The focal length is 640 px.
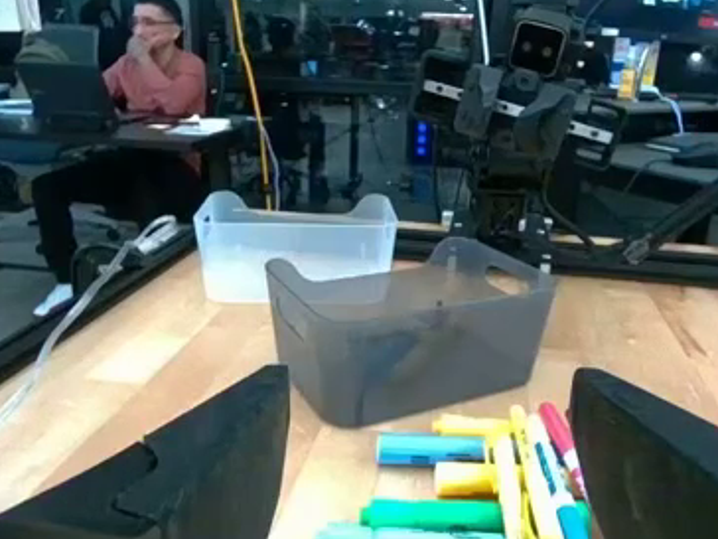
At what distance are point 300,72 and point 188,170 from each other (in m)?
1.289

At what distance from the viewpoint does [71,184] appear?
8.368 ft

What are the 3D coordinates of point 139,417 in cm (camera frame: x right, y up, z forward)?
(-14.7, -9.9, 42.9)

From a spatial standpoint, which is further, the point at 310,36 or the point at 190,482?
the point at 310,36

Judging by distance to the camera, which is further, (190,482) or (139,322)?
(139,322)

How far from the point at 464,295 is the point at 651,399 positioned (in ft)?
1.500

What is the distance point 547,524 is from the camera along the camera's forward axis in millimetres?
305

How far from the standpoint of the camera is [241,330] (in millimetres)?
569

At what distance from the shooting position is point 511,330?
1.494 feet

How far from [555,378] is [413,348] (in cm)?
15.3

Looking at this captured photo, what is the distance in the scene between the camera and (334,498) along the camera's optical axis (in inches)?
14.14

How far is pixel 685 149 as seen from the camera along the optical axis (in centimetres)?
120.1

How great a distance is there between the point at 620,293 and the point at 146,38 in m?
2.191

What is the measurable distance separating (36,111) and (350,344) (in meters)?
2.299

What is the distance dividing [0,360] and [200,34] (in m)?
3.386

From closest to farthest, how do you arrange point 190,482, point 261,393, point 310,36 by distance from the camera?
1. point 190,482
2. point 261,393
3. point 310,36

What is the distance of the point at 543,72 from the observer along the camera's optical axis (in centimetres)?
54.9

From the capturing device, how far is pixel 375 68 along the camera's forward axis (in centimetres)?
361.6

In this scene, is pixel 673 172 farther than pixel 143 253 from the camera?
Yes

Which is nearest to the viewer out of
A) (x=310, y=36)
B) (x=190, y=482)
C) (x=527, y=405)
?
(x=190, y=482)

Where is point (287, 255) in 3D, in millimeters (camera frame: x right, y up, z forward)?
(-69, 13, 617)

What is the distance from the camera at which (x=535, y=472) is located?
0.344m

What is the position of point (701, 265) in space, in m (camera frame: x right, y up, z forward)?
(0.411, 0.005, 0.755)
